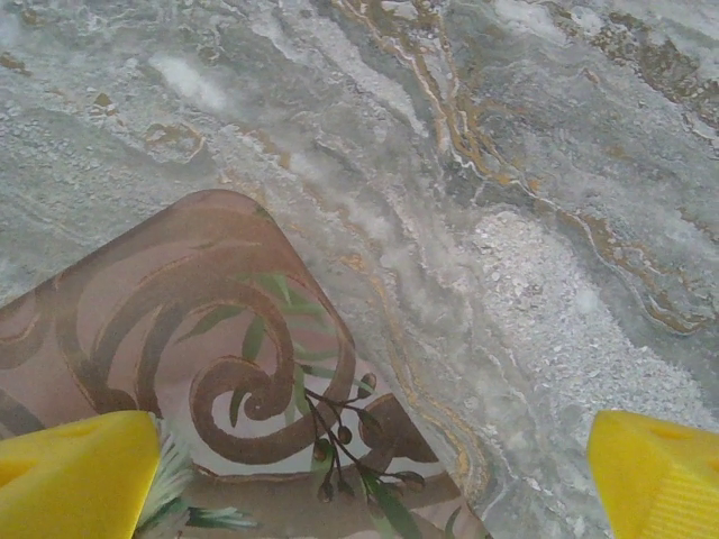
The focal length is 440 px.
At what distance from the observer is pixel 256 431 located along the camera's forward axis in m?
0.097

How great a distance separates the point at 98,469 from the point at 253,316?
3.9cm

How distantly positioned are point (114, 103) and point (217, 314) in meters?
0.127

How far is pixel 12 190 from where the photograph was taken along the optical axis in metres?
0.165

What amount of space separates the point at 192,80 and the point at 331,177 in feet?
0.225

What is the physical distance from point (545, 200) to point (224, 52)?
0.511ft

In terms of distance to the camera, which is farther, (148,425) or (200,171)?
(200,171)

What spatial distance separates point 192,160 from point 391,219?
0.281 ft

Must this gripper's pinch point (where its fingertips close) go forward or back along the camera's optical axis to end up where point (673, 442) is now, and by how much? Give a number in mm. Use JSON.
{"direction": "back", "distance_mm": 19}

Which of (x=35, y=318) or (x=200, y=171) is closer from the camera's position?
(x=35, y=318)

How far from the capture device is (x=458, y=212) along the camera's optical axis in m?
0.198

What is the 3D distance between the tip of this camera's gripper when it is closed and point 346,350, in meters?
0.020

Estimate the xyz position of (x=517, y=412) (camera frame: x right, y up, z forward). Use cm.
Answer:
(6.9, -6.5, 20.0)

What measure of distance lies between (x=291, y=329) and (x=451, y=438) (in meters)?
0.125

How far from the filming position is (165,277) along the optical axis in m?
0.094

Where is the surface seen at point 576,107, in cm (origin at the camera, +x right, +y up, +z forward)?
(10.2, 7.8, 21.0)

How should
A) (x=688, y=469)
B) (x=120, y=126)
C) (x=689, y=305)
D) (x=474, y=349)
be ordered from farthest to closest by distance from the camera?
(x=689, y=305)
(x=474, y=349)
(x=120, y=126)
(x=688, y=469)

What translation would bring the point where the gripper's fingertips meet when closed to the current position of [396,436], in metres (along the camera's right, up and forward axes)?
(0.006, -0.004, 0.010)

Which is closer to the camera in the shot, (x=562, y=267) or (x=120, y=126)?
(x=120, y=126)

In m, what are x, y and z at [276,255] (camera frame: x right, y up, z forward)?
(-0.020, 0.003, 0.102)

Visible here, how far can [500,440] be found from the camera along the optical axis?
198 millimetres

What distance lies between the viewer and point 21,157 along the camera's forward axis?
166 millimetres

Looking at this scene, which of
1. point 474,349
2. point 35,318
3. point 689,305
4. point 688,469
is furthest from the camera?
point 689,305

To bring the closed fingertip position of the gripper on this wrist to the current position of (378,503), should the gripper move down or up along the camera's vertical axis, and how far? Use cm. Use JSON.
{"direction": "down", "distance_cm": 1.9}

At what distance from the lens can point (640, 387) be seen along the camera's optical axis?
8.34 inches

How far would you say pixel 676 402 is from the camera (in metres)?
0.215

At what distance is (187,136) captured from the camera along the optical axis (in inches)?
6.99
